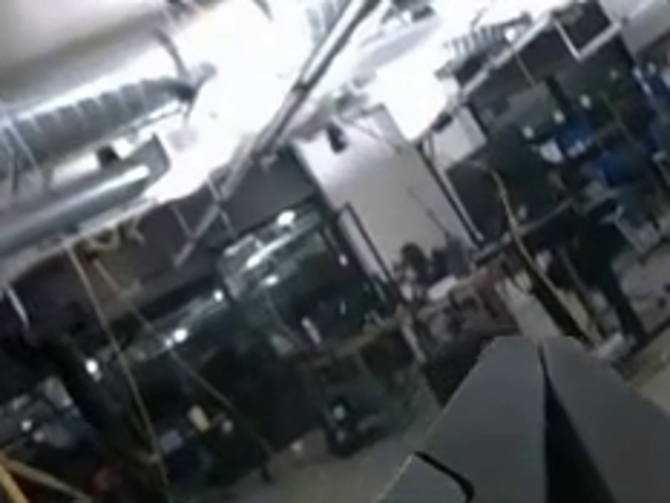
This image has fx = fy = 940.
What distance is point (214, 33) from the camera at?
4.99 metres
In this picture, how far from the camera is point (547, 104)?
5.11 metres
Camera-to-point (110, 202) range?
5.25 metres
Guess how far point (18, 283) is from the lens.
5.16 metres
